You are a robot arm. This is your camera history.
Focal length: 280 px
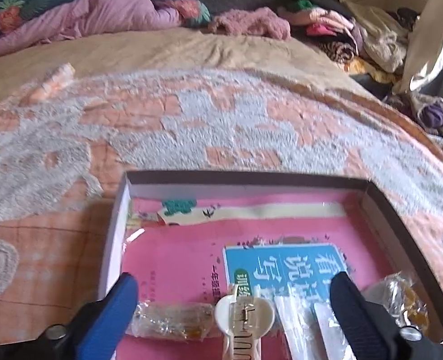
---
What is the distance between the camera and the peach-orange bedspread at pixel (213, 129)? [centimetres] 43.6 centimeters.
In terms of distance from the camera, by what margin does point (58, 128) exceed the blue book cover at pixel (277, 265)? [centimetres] 15.0 centimeters.
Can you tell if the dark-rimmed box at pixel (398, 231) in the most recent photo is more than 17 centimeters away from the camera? Yes.
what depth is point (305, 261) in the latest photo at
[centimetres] 25.1 centimeters.
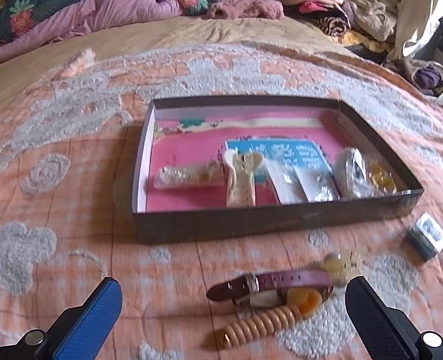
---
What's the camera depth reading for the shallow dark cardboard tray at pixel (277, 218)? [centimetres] 23.7 centimeters.
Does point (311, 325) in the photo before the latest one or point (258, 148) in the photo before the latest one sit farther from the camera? Point (258, 148) in the photo before the latest one.
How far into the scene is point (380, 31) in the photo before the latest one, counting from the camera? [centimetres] 132.1 centimeters.
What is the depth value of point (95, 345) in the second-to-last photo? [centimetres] 6.7 centimeters.
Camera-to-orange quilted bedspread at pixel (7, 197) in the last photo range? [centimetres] 27.9 centimeters.
